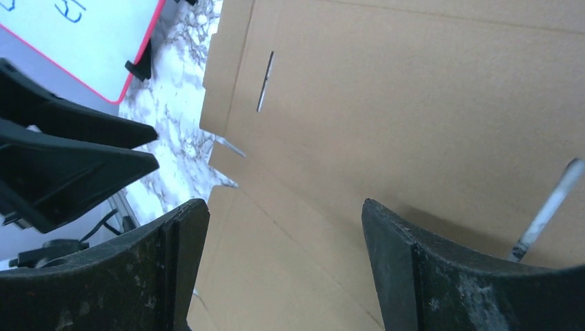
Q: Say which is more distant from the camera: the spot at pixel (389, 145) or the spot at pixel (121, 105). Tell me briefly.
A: The spot at pixel (121, 105) sits farther back.
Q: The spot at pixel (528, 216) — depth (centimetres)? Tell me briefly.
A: Approximately 12.0 cm.
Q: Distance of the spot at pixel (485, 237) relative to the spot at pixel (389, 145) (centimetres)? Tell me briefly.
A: Roughly 6.4 cm in a straight line.
